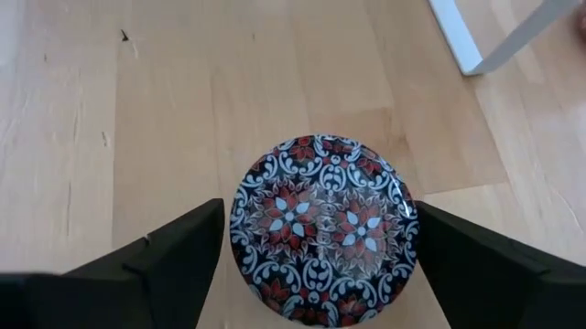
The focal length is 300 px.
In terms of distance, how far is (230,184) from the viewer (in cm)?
13.8

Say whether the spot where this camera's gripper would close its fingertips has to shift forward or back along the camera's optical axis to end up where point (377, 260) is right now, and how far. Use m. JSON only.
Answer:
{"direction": "back", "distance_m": 0.019}

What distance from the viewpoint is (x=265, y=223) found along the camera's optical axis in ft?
0.31

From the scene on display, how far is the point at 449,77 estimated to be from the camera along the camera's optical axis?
0.17 m

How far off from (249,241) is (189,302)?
0.02 metres

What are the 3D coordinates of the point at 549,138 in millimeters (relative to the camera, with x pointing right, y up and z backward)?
(139, 14, -158)

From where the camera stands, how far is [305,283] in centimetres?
8.8

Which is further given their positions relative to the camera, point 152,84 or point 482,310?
point 152,84

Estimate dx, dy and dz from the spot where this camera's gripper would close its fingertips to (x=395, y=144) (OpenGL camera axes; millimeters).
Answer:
(42, 28, -41)

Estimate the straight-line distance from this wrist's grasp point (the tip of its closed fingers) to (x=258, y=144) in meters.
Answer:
0.05

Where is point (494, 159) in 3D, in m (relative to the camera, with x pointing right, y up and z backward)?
(0.105, 0.002, -0.151)

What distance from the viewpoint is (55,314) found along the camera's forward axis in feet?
0.13

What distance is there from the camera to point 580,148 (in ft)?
0.52

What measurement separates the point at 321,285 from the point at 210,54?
13.0 centimetres

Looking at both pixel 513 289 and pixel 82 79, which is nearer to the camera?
pixel 513 289

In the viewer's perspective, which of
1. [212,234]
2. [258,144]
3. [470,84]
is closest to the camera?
[212,234]

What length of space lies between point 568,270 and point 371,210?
47mm

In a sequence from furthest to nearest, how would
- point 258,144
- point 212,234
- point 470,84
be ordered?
point 470,84
point 258,144
point 212,234

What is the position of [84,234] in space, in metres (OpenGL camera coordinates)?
(-0.088, -0.030, -0.126)

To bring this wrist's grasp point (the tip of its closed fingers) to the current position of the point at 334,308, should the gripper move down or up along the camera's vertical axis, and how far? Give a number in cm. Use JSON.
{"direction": "down", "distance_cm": 2.4}

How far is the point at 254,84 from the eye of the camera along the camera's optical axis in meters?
0.15

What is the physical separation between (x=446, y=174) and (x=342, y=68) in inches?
3.03

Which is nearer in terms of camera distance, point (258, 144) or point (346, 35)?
point (258, 144)

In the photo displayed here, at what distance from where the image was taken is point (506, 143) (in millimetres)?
155

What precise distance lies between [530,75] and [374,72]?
9.3cm

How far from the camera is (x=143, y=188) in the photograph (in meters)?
0.13

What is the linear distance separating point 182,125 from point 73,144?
0.05 m
